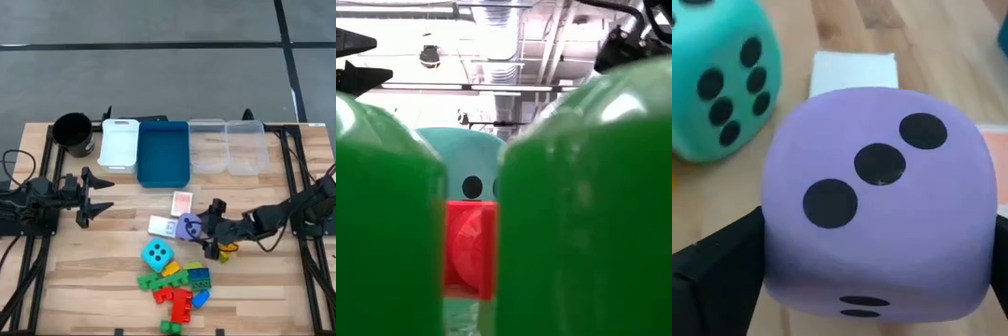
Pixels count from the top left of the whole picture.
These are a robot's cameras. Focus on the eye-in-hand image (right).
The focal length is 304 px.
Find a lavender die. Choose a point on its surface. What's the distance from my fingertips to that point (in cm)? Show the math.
Where the fingertips would meet: at (875, 220), depth ≈ 10.9 cm
Lavender die: at (874, 202), depth ≈ 8.6 cm
Forward = object depth - fingertip depth = 8.6 - 10.9 = -2.3 cm
Right of the fingertips ≈ -0.3 cm
Down from the fingertips ≈ -0.9 cm
Straight-line distance = sqrt(forward^2 + right^2 + down^2) = sqrt((-2.3)^2 + (-0.3)^2 + (-0.9)^2) = 2.5 cm
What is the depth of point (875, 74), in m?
0.21
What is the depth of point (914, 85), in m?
0.24
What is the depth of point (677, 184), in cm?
18.0
